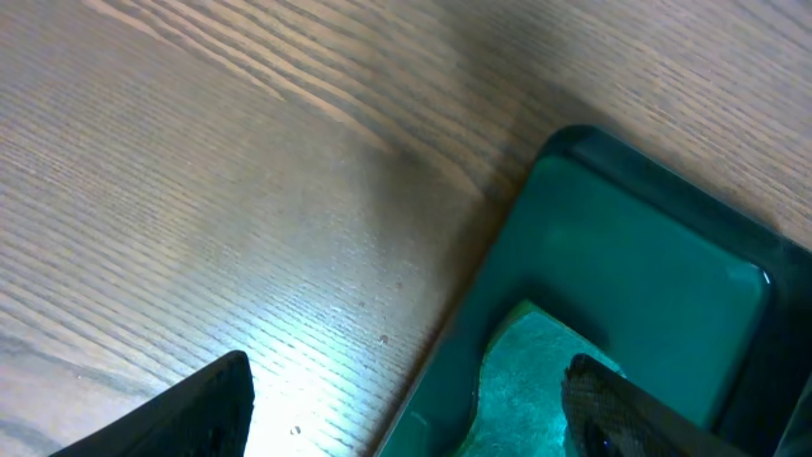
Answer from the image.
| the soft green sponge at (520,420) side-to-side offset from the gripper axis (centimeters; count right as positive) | +6.1 |
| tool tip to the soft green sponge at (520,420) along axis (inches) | 3.3 |
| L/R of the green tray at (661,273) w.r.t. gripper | right |
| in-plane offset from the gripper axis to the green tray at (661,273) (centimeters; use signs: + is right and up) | [+15.9, -6.6] |
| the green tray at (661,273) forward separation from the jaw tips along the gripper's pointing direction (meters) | 0.148 |
